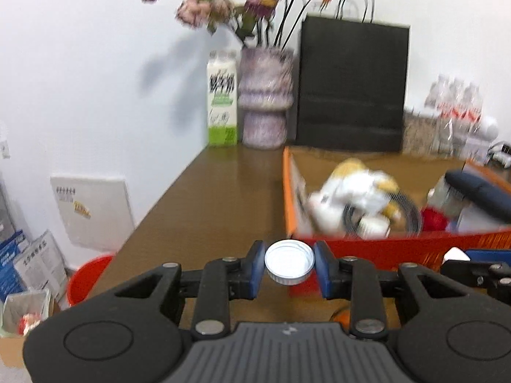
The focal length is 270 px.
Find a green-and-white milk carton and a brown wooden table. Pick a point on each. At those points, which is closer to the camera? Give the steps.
Green-and-white milk carton: at (222, 102), depth ≈ 62.4 cm
Brown wooden table: at (220, 199), depth ≈ 40.7 cm
Depths: 40.7 < 62.4
Answer: brown wooden table
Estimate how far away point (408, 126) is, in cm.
63.4
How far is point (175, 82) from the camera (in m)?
0.698
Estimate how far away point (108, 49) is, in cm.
64.4
